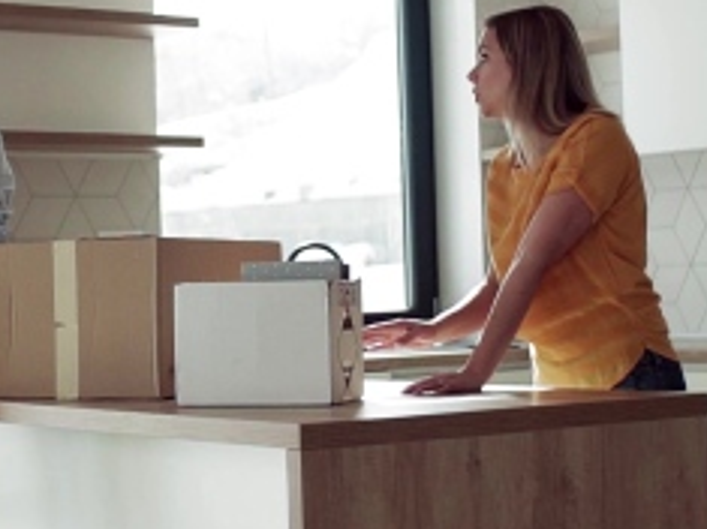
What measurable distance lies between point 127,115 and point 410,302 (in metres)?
1.42

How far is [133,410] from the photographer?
2.67 m

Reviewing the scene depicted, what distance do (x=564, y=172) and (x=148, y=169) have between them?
7.95 feet

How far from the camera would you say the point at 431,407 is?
2.60m

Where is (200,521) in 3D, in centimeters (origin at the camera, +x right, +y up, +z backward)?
(-21, -36, -260)

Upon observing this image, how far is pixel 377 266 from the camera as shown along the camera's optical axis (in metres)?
6.25

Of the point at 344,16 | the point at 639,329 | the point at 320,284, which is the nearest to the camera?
the point at 320,284

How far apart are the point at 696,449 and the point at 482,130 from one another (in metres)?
3.55

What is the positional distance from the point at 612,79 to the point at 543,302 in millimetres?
3192

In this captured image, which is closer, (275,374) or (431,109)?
(275,374)

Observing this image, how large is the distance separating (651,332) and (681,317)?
281 centimetres

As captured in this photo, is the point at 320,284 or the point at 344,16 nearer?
the point at 320,284

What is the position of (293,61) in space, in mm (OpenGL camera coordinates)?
(-194, 655, -6027)

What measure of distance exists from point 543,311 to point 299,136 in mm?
2925

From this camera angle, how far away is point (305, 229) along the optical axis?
6.04 meters

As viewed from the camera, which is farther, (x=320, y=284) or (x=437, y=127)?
(x=437, y=127)

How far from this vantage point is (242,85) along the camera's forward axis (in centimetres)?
587

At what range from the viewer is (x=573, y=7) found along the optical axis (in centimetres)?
633

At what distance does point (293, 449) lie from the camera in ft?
7.66

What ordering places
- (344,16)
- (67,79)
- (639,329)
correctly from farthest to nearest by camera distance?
(344,16) → (67,79) → (639,329)

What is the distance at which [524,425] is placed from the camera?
2565 mm

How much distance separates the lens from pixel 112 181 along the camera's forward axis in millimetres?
5218

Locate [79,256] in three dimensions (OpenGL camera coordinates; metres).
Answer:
(-0.44, 0.01, -2.98)
